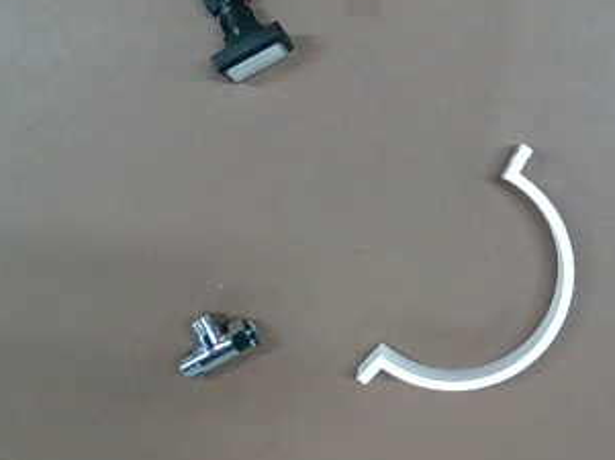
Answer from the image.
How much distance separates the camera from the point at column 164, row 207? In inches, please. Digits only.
22.3

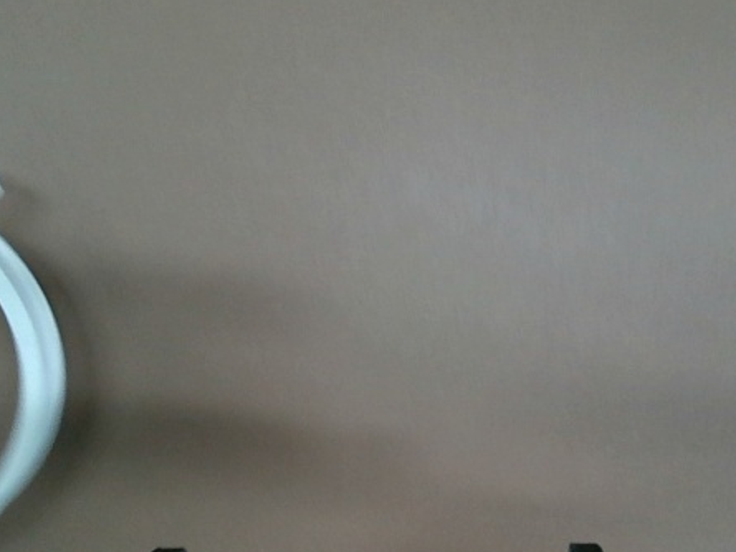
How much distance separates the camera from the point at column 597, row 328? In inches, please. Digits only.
12.4

